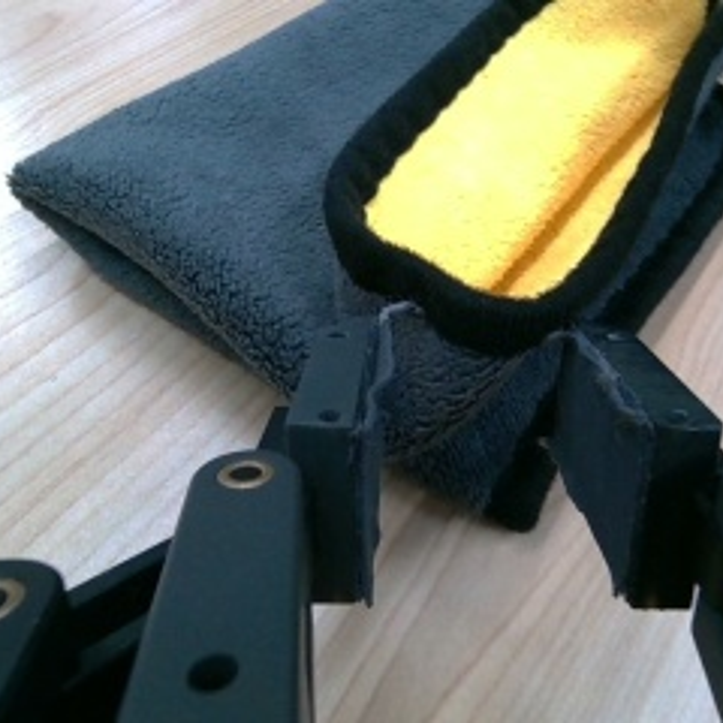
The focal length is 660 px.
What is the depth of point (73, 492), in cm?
13.2
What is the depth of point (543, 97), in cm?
16.1
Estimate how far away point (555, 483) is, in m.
0.143
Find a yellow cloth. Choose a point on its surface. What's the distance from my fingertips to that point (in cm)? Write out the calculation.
Where the fingertips would meet: pixel (465, 373), depth ≈ 11.2 cm
Yellow cloth: pixel (498, 197), depth ≈ 14.3 cm
Ahead = object depth − fingertip depth = 14.3 − 11.2 = 3.1 cm
Right of the fingertips ≈ 1.0 cm
Down from the fingertips ≈ -3.8 cm
Total distance = √(ahead² + right² + down²) = √(3.1² + 1.0² + (-3.8)²) = 5.0 cm
